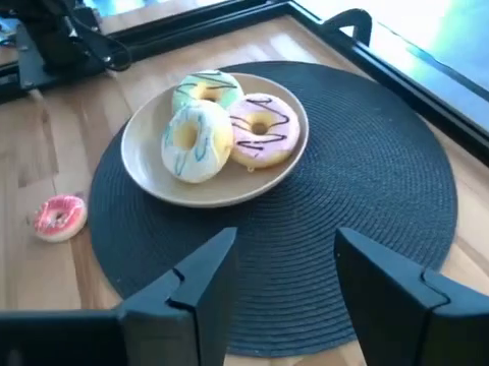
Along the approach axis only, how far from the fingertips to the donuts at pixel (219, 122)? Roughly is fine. 9 in
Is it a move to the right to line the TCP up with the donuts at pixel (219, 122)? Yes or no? no
